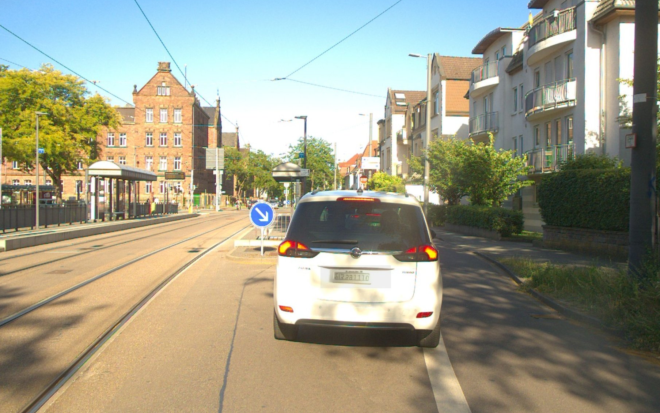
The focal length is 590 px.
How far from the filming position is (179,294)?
31.7 ft

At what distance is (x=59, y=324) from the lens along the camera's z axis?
24.2ft

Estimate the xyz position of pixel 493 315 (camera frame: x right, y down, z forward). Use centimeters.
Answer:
(233, 147, 840)

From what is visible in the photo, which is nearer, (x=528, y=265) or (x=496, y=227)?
(x=528, y=265)

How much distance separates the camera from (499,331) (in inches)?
287

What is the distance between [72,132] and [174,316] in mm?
56588

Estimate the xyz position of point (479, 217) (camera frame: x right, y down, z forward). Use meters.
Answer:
(6.49, 0.46, 25.64)

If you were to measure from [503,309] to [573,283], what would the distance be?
6.69 ft

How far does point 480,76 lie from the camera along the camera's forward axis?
1629 inches

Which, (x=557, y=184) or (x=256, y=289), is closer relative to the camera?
(x=256, y=289)

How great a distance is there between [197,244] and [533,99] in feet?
57.3

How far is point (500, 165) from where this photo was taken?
94.2ft

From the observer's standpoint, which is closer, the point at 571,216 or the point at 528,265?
the point at 528,265

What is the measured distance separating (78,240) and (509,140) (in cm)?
2397

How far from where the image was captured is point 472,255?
17.6 metres

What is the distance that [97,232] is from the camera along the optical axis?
2522 centimetres

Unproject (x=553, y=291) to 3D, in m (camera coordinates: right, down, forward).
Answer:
(3.84, 1.39, 10.14)

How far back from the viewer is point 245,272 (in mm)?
12569

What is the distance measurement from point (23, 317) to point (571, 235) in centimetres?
1483

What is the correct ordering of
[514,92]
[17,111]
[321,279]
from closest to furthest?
[321,279], [514,92], [17,111]

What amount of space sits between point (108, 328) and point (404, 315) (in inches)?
145

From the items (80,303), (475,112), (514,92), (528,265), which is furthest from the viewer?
(475,112)

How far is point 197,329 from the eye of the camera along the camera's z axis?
705 cm
